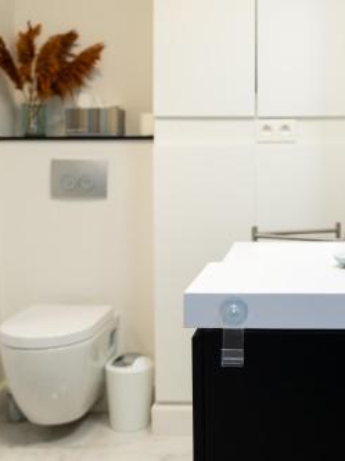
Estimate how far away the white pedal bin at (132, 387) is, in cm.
226.6
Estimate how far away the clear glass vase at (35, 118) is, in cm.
250.6
